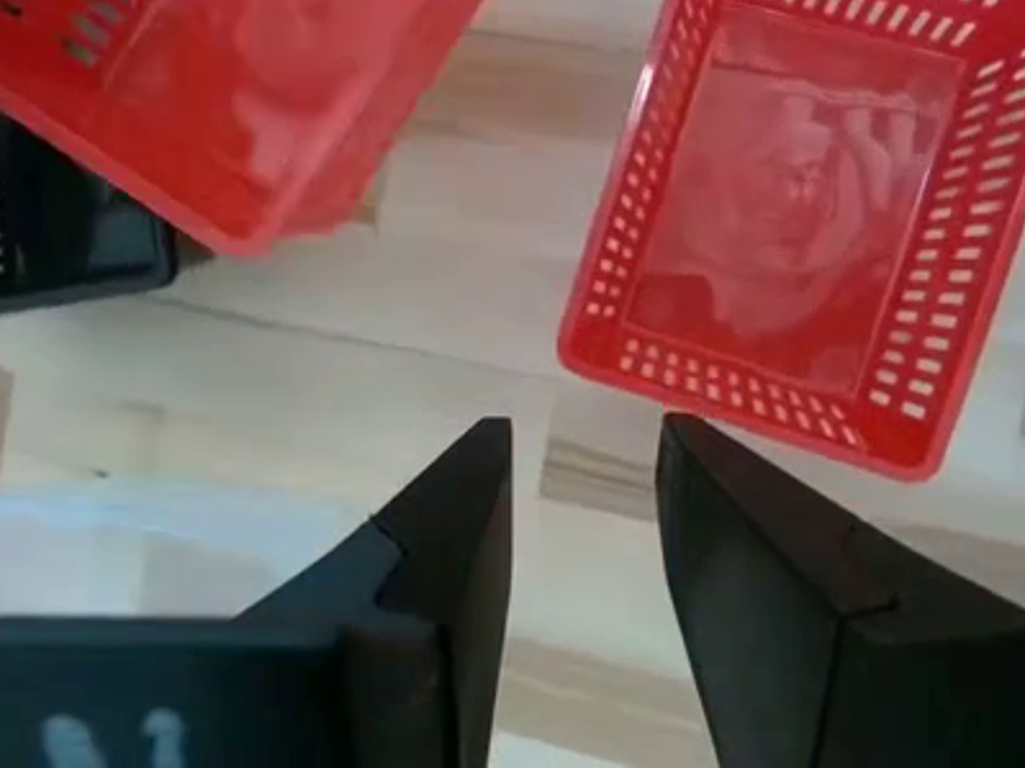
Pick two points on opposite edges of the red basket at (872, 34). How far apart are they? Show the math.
True size ~ 11.4 cm
Opposite edges: (634, 101), (1020, 228)
Size in pixels = sqrt((1020 - 634)**2 + (228 - 101)**2) = 406 px
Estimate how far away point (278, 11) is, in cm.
21.6
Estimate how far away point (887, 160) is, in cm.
28.4
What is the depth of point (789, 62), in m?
0.288
